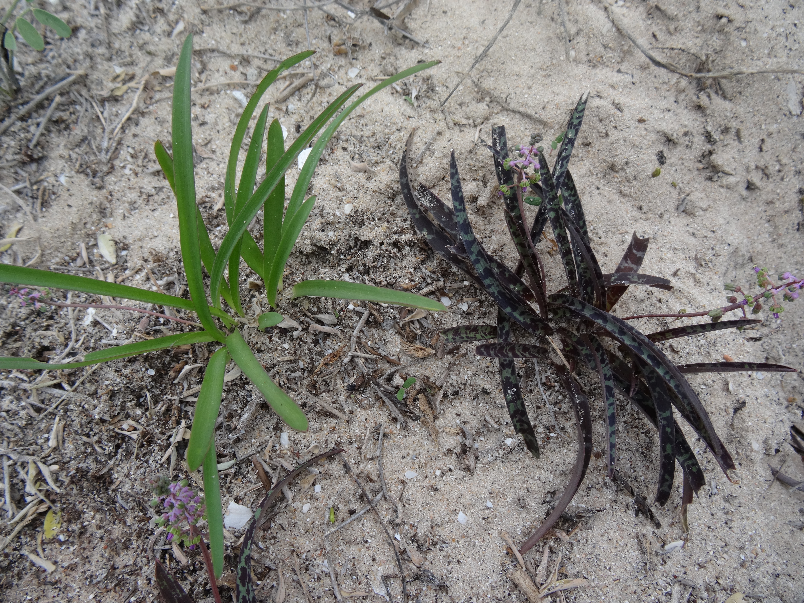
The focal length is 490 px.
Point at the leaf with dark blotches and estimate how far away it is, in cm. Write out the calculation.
Pixel: (579, 460)
Opposite edges: (524, 553), (577, 384)
Size in the image = sqrt((577 - 524)^2 + (553 - 384)^2) = 177 px
True size: about 7.4 cm
Depth = focal length * true size / size in the image = 490 * 7.4 / 177 = 20.5 cm
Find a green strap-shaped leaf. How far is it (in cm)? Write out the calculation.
Pixel: (188, 190)
Opposite edges: (186, 39), (207, 330)
Size in the image = sqrt((207 - 186)^2 + (330 - 39)^2) = 292 px
True size: about 10.9 cm
Depth = focal length * true size / size in the image = 490 * 10.9 / 292 = 18.3 cm
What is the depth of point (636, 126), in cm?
26.3
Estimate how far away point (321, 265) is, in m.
0.239
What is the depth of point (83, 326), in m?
0.229
